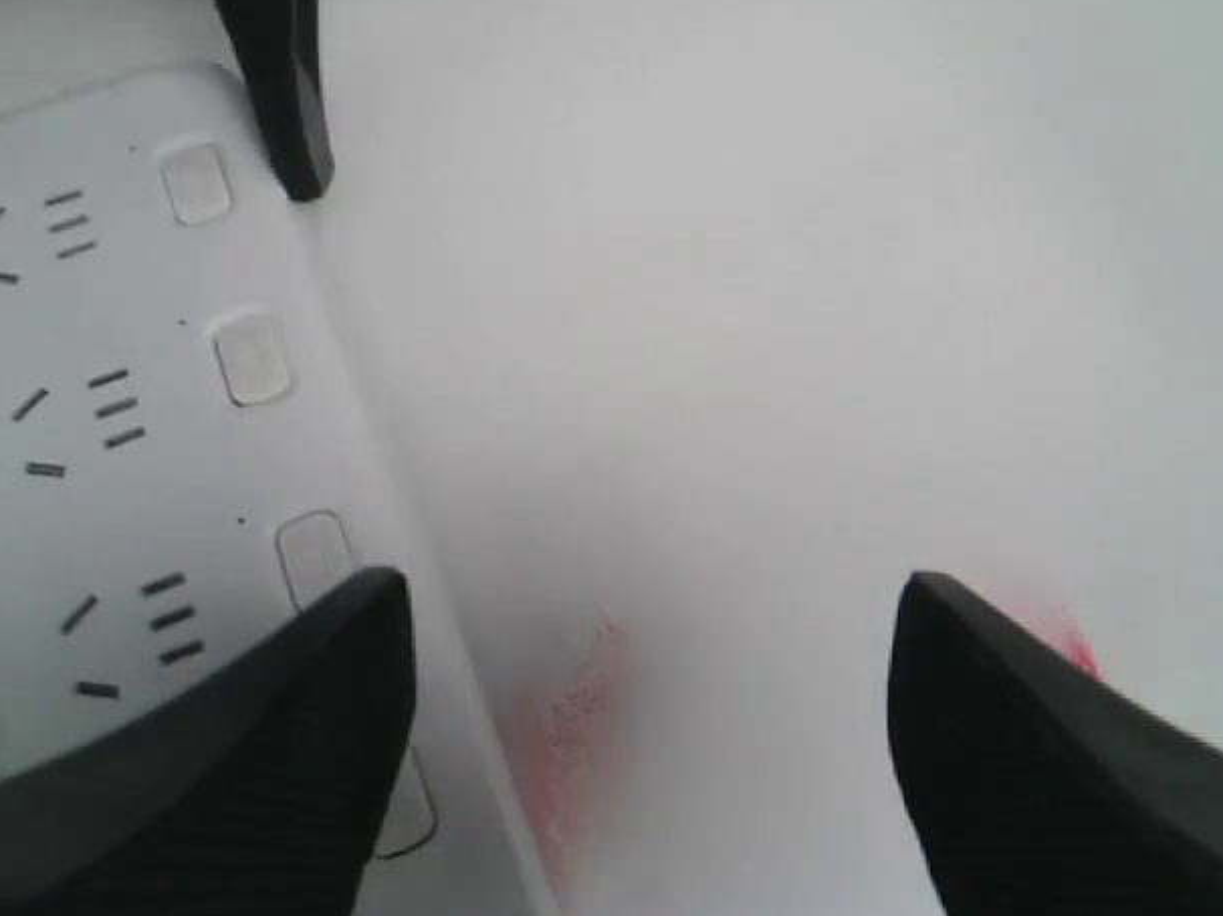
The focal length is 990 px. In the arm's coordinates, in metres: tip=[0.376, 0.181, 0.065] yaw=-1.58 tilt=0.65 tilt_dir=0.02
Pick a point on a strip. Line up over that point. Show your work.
Strip: at (87, 606)
Going straight down, the gripper lands at: (647, 703)
Gap right in the picture ≈ -0.096 m
Gap up in the picture ≈ 0.015 m
Picture right, in the arm's axes = (cos(yaw), sin(yaw)) = (cos(-1.58), sin(-1.58)) = (-0.009, -1.000)
Picture up, in the arm's axes = (-sin(yaw), cos(yaw)) = (1.000, -0.009)
Move = gap right · picture right + gap up · picture up = -0.096 · (-0.009, -1.000) + 0.015 · (1.000, -0.009) = (0.016, 0.096) m
Goal = tip + move = (0.376, 0.181) + (0.016, 0.096) = (0.392, 0.277) m
Distance to move = √(0.016² + 0.096²) = 0.097 m
Lined up before moving (within 0.02 m)? 0.097 ≥ 0.02, so no
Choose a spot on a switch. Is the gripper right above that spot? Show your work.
Switch: at (315, 557)
Going straight down, the gripper lands at: (647, 703)
Gap right in the picture ≈ -0.059 m
Gap up in the picture ≈ 0.023 m
Picture right, in the arm's axes = (cos(yaw), sin(yaw)) = (cos(-1.58), sin(-1.58)) = (-0.009, -1.000)
Picture up, in the arm's axes = (-sin(yaw), cos(yaw)) = (1.000, -0.009)
Move = gap right · picture right + gap up · picture up = -0.059 · (-0.009, -1.000) + 0.023 · (1.000, -0.009) = (0.024, 0.059) m
Goal = tip + move = (0.376, 0.181) + (0.024, 0.059) = (0.400, 0.240) m
Distance to move = √(0.024² + 0.059²) = 0.064 m
Lined up (within 0.02 m)? 0.064 ≥ 0.02, so no
